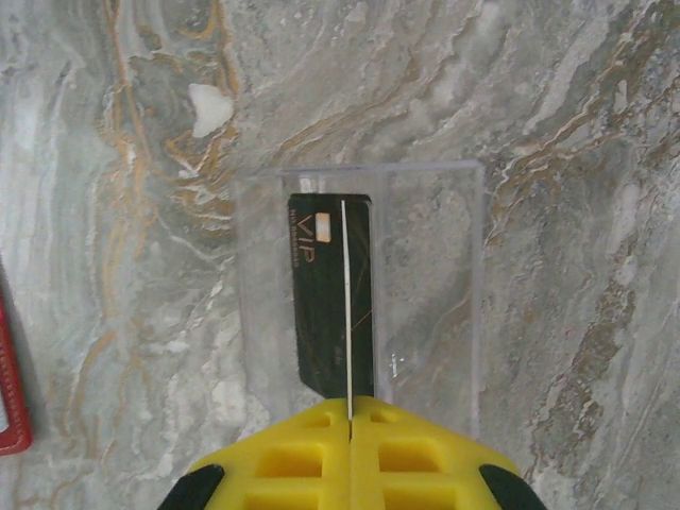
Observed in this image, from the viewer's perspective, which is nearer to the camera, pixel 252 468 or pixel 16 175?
pixel 252 468

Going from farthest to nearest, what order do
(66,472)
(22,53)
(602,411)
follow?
(602,411) → (66,472) → (22,53)

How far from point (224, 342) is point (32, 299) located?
81mm

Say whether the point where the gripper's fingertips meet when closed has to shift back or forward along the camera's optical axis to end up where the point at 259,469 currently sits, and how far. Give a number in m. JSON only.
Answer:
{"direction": "back", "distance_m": 0.026}

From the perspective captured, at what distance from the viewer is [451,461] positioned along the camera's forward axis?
2.45 inches

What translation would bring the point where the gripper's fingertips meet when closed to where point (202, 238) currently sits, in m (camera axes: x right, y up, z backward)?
(-0.062, 0.043, -0.087)

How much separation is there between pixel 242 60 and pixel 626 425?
0.295 metres

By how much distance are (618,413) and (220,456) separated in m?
0.269

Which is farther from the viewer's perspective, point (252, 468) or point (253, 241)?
point (253, 241)

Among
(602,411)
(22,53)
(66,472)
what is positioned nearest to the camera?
(22,53)

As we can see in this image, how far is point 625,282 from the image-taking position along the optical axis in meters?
0.232

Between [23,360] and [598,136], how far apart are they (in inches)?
11.44

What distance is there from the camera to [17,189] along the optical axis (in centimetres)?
16.3

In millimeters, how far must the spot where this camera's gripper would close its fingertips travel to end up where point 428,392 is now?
138

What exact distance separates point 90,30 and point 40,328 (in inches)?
4.83

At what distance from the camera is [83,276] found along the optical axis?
0.173m

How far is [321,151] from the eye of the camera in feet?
0.606

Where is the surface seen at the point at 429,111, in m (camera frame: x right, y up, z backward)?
(0.041, 0.067, -0.192)

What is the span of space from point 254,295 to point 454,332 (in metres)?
0.103

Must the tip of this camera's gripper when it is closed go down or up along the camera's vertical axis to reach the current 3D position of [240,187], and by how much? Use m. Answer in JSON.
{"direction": "up", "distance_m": 0.065}

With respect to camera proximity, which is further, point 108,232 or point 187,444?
point 187,444

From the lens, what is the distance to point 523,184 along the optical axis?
20.8 centimetres

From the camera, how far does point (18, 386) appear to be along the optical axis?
173 mm

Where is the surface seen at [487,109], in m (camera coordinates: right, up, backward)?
(0.070, 0.070, -0.197)

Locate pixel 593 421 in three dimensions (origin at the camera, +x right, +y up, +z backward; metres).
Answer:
(0.150, -0.099, -0.245)

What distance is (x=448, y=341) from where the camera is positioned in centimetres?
21.5

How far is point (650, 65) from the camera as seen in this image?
21.1cm
